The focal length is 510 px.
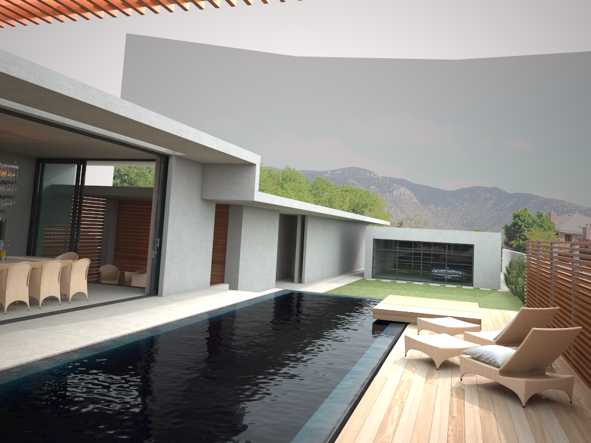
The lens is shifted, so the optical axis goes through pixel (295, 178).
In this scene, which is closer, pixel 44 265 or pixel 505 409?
pixel 505 409

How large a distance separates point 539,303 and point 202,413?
25.7 ft

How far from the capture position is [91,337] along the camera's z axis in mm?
7304

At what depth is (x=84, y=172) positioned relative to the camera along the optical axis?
13680 mm

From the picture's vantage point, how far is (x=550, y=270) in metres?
8.94

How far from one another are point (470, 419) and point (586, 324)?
2.59m

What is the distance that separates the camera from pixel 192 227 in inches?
505

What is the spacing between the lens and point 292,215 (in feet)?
80.6

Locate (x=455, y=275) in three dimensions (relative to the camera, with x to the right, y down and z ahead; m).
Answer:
(8.14, 4.94, 26.03)

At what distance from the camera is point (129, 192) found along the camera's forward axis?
1388 cm

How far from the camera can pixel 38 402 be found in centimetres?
464

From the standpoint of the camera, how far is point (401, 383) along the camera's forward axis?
5.85 meters

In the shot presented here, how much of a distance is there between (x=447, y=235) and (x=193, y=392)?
22.9 m

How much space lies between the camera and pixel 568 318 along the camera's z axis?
7.46 m

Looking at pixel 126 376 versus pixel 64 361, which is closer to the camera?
pixel 126 376

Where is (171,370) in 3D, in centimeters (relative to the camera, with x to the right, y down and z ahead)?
(-145, 223, 593)

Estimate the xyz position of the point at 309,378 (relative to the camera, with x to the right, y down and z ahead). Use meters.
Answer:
(0.16, 2.31, 5.89)

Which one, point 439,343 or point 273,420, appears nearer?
point 273,420

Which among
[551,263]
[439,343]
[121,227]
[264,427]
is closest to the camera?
[264,427]

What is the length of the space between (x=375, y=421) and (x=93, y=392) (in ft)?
8.96

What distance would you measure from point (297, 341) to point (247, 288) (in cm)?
862

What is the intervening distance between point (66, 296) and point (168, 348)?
466 centimetres

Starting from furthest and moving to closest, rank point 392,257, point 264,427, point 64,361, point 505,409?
point 392,257 → point 64,361 → point 505,409 → point 264,427
